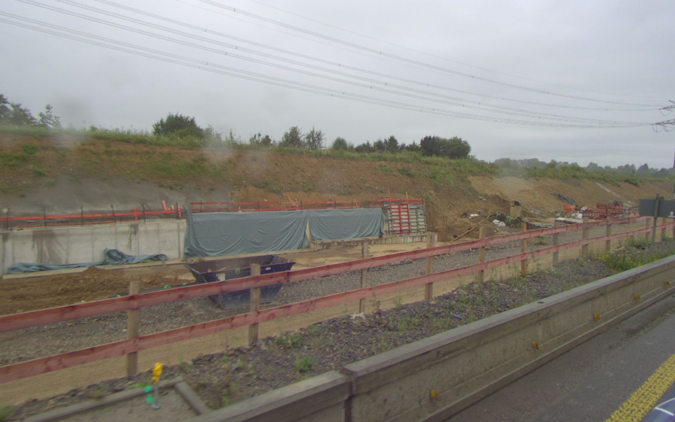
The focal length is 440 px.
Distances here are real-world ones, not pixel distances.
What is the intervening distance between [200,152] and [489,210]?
34589 mm

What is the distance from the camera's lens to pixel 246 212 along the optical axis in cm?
3225

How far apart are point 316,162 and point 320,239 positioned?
12.4m

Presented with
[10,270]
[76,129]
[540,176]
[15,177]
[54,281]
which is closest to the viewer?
[54,281]

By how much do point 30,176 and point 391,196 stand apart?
2926 cm

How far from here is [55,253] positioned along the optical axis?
24181mm

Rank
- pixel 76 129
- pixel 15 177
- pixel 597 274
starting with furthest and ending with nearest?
1. pixel 76 129
2. pixel 15 177
3. pixel 597 274

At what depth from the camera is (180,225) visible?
28900mm

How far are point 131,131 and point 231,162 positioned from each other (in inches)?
349

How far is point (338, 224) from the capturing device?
3779cm

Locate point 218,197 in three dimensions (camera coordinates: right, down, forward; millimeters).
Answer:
(-9260, -1010, 33743)

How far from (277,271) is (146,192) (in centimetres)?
1845

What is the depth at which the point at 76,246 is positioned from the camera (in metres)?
24.9

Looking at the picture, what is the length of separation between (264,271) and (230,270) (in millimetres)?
1367

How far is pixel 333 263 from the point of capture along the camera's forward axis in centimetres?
2822

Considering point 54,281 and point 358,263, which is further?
point 358,263

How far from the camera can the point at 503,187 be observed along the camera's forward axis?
62.5m

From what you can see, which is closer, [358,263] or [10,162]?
[358,263]

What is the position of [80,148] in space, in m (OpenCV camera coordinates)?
(-19.22, -4.52, 31.74)

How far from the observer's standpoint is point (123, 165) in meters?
32.3

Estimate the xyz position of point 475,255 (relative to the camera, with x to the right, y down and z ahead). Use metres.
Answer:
(8.78, 2.69, 28.48)

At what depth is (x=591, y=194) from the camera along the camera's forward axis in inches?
3128

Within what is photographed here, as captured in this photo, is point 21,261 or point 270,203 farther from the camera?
point 270,203
